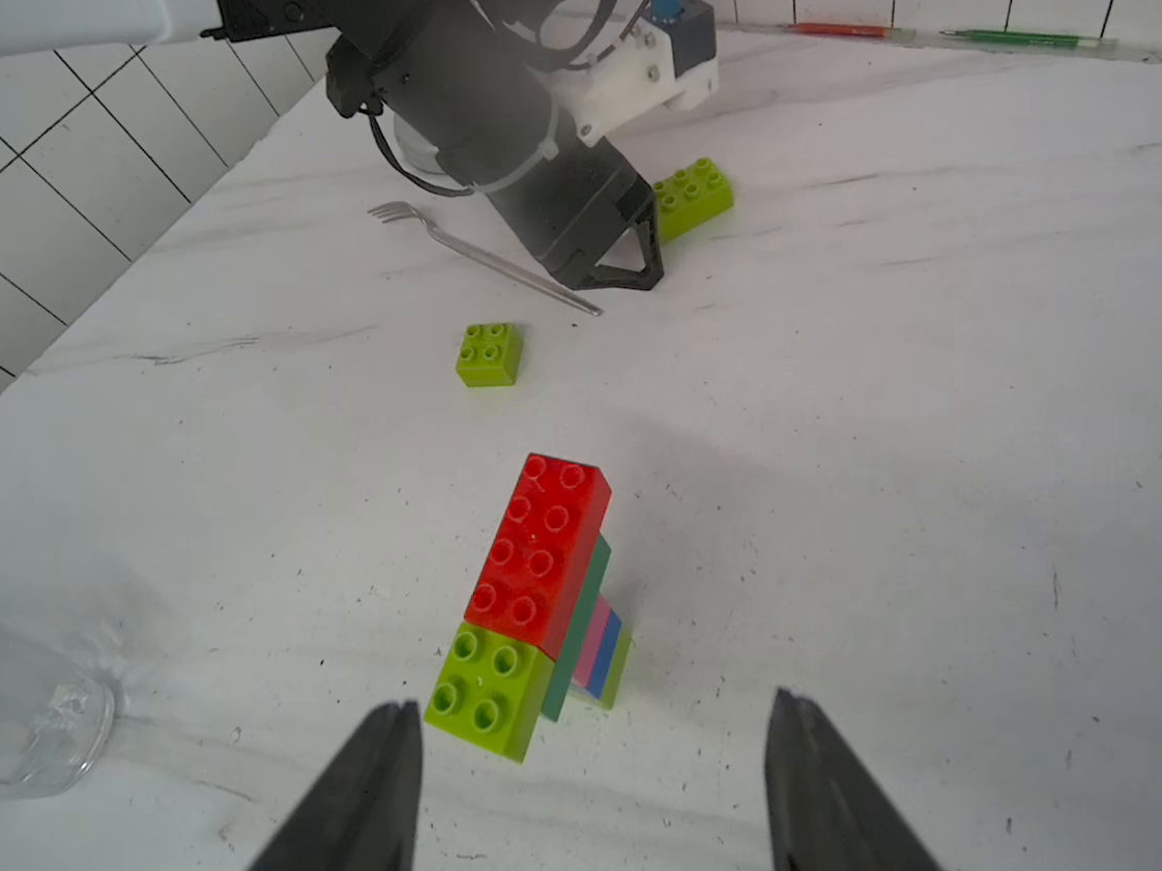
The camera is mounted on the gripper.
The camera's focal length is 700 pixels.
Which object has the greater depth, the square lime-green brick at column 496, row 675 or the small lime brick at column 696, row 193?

the small lime brick

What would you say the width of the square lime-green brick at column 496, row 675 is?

about 0.035 metres

